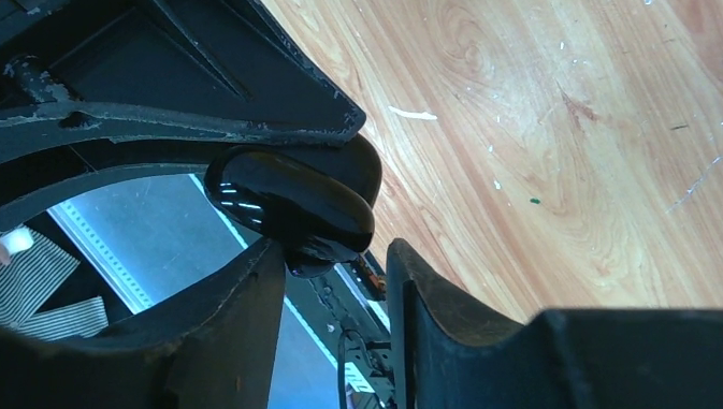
The distance from the camera to the spot at pixel (233, 198) is 12.6 cm.
The spot at pixel (17, 220) appears at a camera distance of 15.4 cm.
From the lens, the spot at pixel (60, 199) is about 16.0 cm away.
The spot at pixel (316, 334) appears at a camera distance of 51.9 cm.
From where the picture was taken, the spot at pixel (39, 179) is about 14.7 cm away.
The picture puts the spot at pixel (713, 330) at a depth of 3.4 cm.
